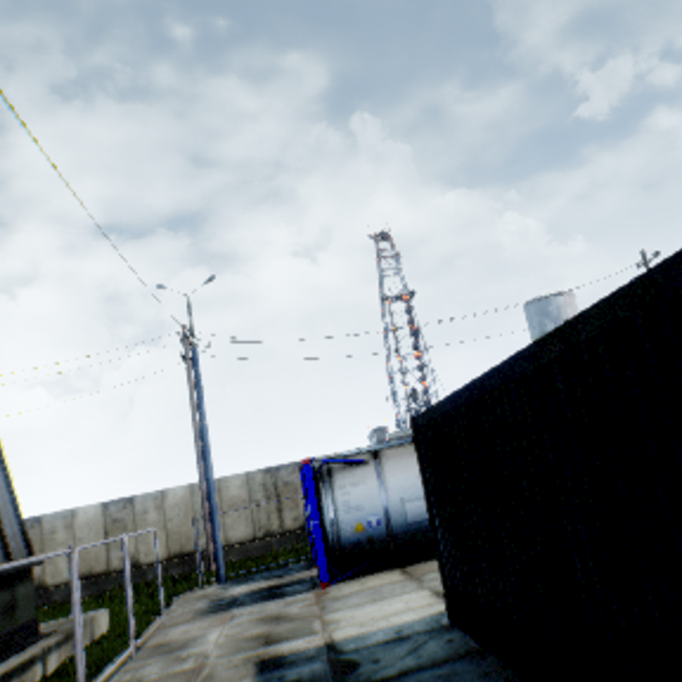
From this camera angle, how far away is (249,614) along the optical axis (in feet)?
58.7

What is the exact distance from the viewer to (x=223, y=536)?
35.7m

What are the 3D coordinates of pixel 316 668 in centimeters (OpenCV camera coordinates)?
(-24, 430, 1105)

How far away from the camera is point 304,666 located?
11379 mm

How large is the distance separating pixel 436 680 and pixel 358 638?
3.59 m

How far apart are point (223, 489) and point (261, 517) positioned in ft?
6.93

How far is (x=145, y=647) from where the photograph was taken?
54.9 ft

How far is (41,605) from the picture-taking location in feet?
114

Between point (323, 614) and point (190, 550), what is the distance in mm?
21224

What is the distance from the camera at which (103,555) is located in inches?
1390

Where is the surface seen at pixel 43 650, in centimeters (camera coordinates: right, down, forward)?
(-549, 569, 1627)

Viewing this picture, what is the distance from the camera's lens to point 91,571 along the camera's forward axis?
35189mm

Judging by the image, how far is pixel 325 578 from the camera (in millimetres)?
19274

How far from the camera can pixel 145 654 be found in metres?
15.8

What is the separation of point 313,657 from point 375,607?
3179 mm

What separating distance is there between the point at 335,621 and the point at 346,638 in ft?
5.89

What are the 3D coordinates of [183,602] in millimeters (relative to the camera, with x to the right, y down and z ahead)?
(-4273, 7226, 23671)
